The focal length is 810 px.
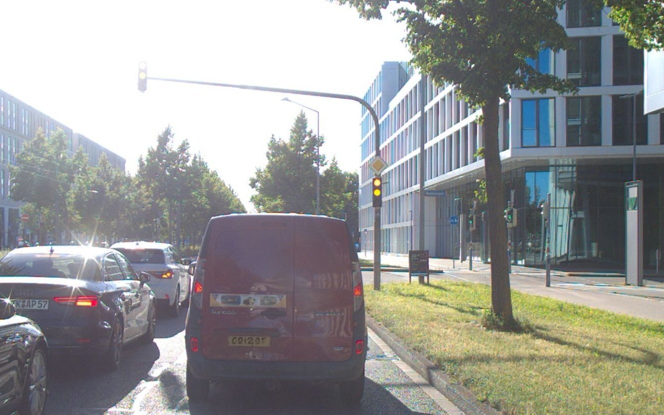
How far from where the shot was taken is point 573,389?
8031mm

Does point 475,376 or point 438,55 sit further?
point 438,55

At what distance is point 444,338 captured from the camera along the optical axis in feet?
38.6

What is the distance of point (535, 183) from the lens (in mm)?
54724

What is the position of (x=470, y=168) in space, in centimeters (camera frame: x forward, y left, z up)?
(6061, -1021, 276)

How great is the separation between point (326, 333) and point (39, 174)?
64.7m

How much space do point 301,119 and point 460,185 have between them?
15.9 meters

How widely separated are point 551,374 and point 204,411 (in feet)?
12.7

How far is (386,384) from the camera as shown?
9041 mm

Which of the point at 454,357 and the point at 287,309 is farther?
the point at 454,357

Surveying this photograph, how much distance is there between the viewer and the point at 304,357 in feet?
24.3

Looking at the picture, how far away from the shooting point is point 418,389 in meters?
8.81

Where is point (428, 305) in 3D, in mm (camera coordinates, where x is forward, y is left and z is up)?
(17974, -2121, -2064)

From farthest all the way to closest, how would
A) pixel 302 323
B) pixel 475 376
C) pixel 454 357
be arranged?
pixel 454 357
pixel 475 376
pixel 302 323

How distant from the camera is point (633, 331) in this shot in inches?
566

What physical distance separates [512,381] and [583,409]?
1420mm

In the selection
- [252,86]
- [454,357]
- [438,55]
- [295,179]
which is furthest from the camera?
[295,179]

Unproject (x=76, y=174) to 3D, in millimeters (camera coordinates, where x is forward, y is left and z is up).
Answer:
(76578, 24438, 2986)

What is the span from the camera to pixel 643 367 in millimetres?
9580

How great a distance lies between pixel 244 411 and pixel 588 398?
3.13 meters

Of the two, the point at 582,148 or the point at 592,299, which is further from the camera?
the point at 582,148

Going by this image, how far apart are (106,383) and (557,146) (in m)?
44.7

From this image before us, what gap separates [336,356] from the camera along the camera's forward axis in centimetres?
746
